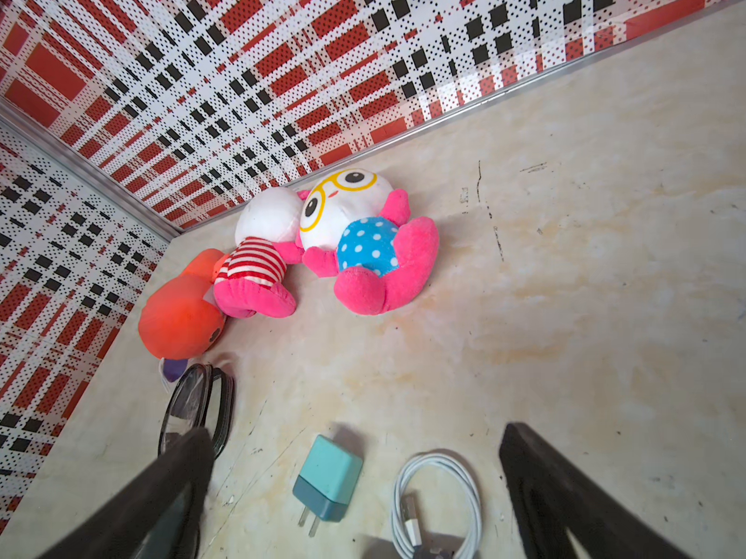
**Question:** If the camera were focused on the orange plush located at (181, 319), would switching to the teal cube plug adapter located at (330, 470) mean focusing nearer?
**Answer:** yes

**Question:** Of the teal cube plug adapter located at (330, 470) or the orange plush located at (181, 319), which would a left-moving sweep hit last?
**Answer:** the orange plush

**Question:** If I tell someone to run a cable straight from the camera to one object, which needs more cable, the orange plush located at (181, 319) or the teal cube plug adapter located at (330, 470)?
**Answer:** the orange plush

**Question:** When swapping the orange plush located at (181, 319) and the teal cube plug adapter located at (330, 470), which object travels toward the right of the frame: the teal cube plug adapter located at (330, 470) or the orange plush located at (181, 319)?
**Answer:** the orange plush

